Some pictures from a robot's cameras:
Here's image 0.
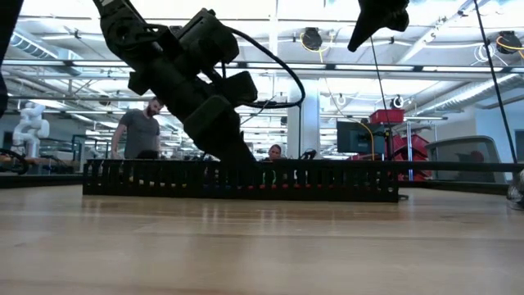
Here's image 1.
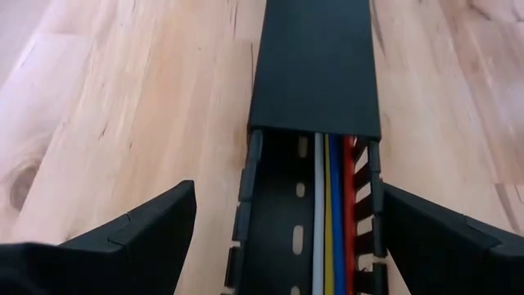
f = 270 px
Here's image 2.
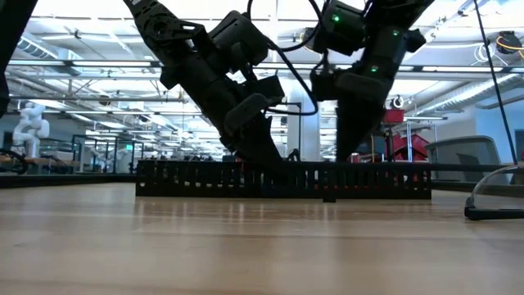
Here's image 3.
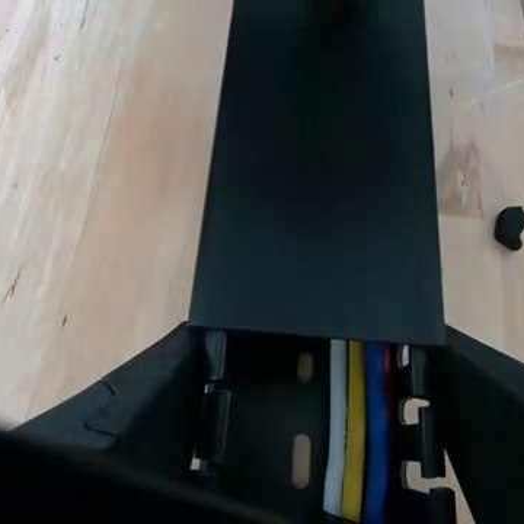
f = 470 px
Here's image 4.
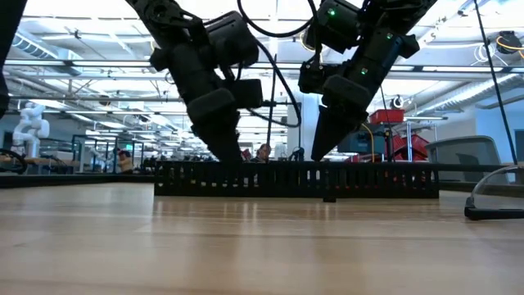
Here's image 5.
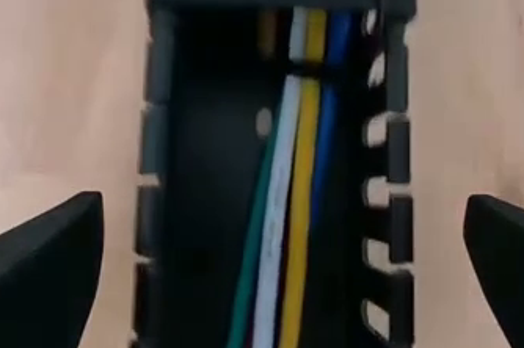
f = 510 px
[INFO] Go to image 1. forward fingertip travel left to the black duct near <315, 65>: 2 centimetres.
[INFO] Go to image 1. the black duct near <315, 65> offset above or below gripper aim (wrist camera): Up by 5 centimetres.
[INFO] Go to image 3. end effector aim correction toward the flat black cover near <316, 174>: Left by 0 centimetres, then up by 4 centimetres.
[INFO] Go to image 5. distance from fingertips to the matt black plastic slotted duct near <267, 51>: 5 centimetres.
